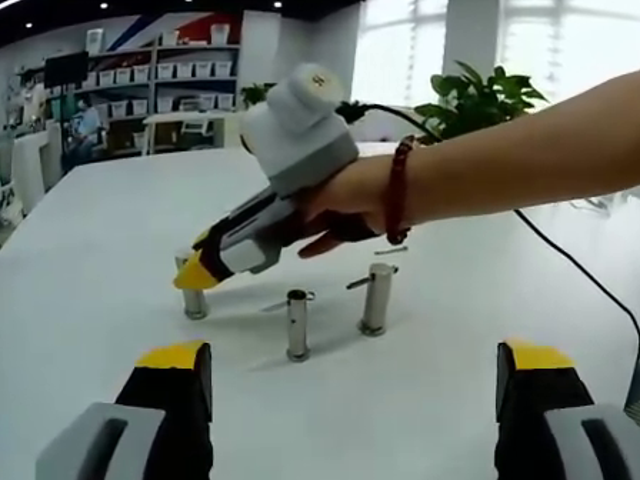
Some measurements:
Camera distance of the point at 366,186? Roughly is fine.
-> 0.2 metres
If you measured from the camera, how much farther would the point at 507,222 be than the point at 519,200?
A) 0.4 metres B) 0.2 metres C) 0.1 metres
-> A)
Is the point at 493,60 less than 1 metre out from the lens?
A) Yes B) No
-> B)
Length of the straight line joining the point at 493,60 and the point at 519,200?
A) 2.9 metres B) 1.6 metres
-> A)
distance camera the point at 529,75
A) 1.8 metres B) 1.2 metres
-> A)
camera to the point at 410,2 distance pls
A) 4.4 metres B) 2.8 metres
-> B)
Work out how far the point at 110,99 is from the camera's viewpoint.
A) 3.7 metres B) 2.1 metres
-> A)
